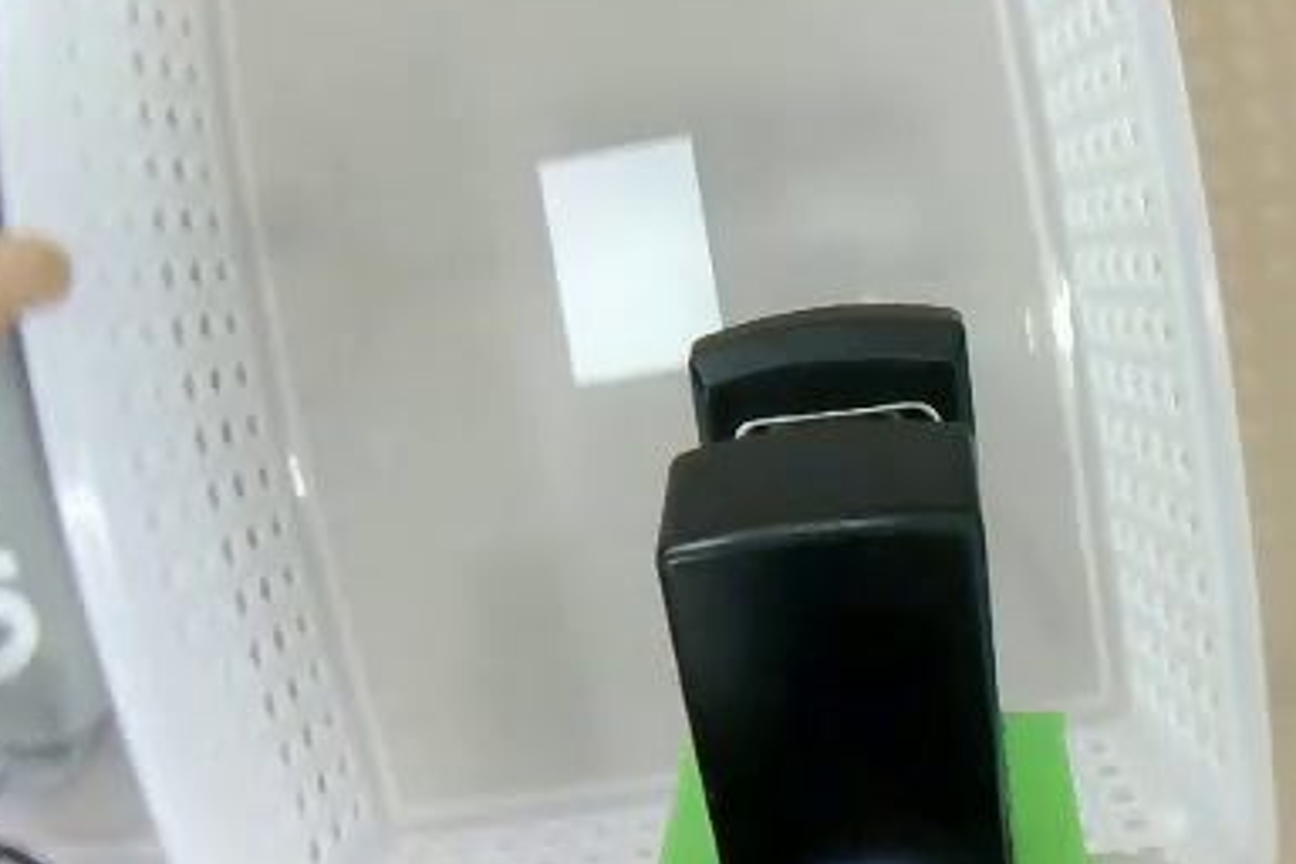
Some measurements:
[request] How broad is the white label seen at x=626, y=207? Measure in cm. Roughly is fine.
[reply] 3cm
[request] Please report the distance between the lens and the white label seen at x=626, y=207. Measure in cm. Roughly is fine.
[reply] 27cm
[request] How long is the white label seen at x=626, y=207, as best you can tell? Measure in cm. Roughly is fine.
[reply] 5cm
